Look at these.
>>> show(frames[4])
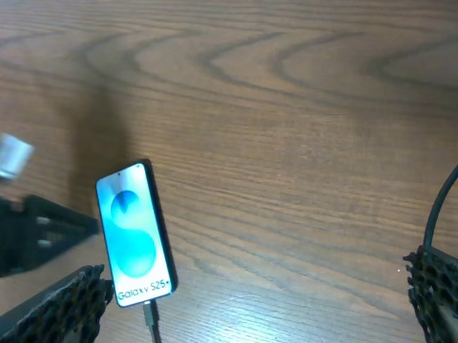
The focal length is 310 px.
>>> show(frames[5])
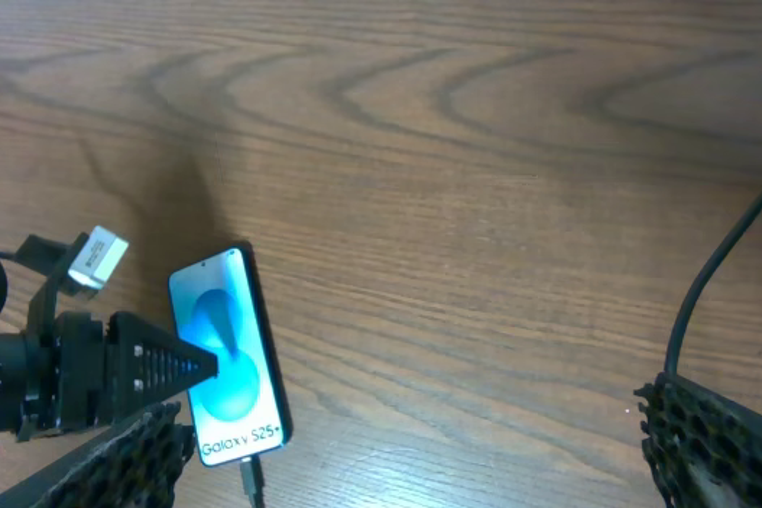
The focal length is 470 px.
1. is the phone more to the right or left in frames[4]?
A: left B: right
A
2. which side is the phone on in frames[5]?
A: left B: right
A
